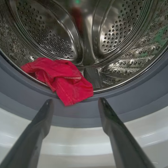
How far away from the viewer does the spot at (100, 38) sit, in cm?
The camera is 41.8 cm from the spot at (100, 38).
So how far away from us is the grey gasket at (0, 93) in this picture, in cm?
About 13.6 cm from the camera.
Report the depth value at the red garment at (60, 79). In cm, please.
I'd say 19.9 cm.
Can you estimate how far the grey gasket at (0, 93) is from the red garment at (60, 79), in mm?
91 mm or so.
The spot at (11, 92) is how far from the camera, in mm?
152 mm from the camera.
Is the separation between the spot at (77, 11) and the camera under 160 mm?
no
